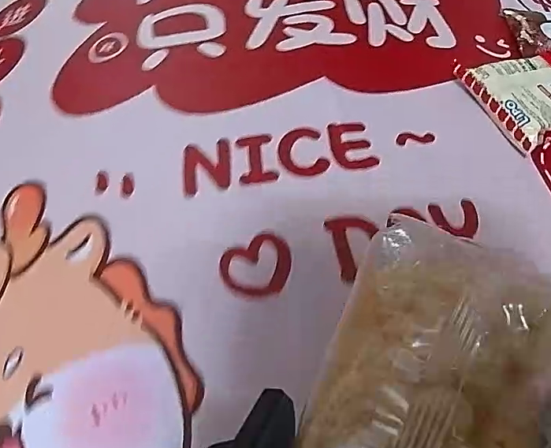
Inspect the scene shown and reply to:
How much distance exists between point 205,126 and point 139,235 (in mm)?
68

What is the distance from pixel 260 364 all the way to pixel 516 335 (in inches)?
4.23

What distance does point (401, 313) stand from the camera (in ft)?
0.32

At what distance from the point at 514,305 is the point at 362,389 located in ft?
0.12

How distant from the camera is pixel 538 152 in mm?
233

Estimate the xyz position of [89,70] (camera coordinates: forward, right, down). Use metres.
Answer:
(0.280, -0.121, -0.096)

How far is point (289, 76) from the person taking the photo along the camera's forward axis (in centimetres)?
26.6

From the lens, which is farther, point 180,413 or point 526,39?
point 526,39

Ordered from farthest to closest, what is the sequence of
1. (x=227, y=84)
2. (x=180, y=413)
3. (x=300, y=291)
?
(x=227, y=84) > (x=300, y=291) > (x=180, y=413)

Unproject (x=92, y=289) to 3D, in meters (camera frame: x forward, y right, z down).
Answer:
(0.195, -0.079, 0.025)

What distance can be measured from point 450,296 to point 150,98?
0.22 meters

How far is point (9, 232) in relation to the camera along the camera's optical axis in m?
0.21

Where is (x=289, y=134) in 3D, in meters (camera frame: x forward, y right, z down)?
(0.239, 0.006, -0.044)

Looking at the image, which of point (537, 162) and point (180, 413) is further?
point (537, 162)

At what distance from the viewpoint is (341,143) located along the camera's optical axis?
0.770 feet

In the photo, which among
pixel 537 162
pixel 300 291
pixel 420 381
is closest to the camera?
pixel 420 381

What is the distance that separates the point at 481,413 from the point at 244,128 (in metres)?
0.19

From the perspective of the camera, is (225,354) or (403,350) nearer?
(403,350)

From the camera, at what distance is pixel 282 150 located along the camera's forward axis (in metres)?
0.23

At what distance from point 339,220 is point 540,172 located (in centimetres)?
11.2

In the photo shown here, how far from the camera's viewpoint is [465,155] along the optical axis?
0.755 ft

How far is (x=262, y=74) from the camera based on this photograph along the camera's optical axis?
0.878ft

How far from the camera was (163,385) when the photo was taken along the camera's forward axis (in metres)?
0.17
